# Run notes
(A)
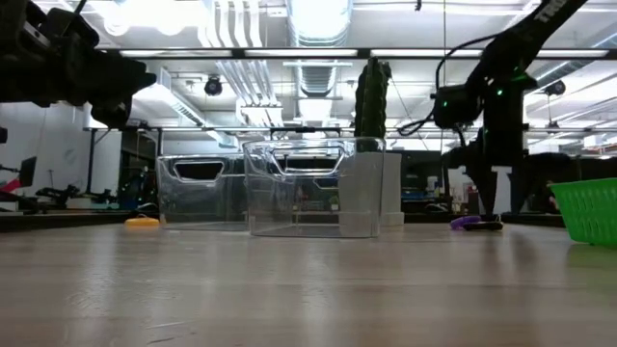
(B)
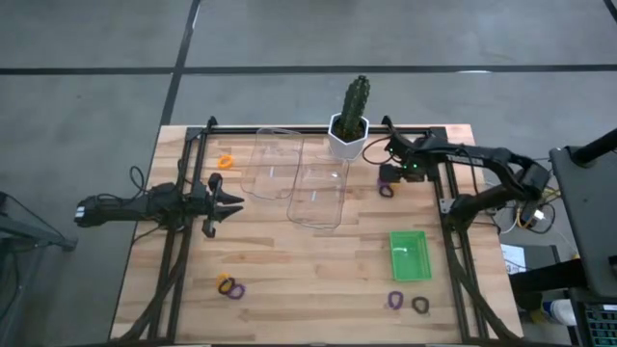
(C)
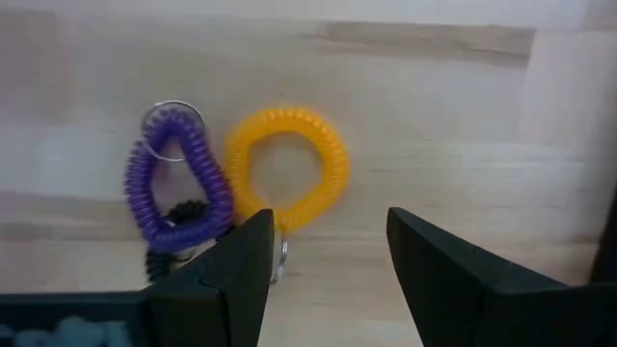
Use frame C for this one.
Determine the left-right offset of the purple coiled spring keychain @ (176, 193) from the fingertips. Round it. 0.07 meters left
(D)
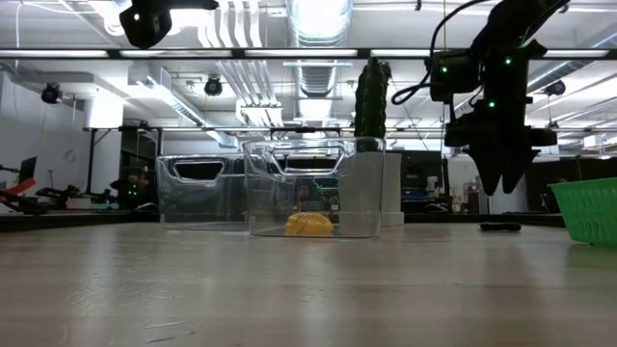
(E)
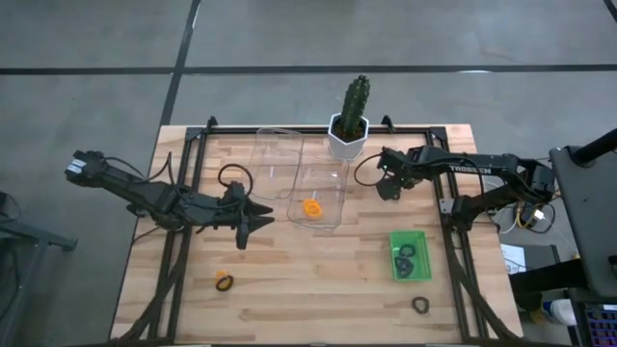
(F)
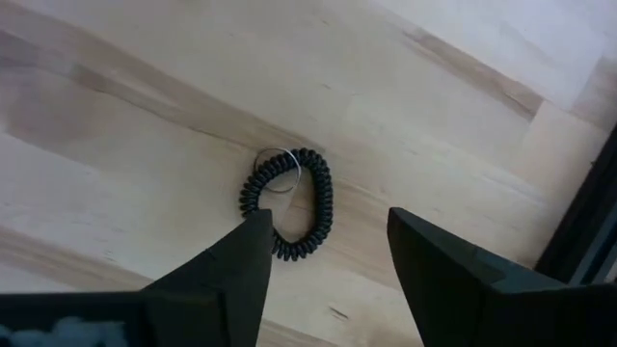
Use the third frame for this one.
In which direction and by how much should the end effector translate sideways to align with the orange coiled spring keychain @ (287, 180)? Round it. 0.02 meters left
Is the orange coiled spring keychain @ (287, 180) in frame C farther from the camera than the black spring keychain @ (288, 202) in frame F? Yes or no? no
